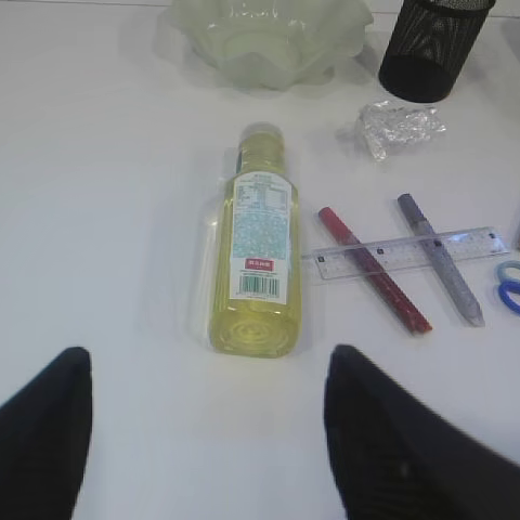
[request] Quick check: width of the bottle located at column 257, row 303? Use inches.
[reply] roughly 2.2 in
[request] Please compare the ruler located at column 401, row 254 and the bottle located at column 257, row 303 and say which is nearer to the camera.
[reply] The bottle is closer.
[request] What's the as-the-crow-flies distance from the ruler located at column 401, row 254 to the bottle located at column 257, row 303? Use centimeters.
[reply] Close to 16.0 cm.
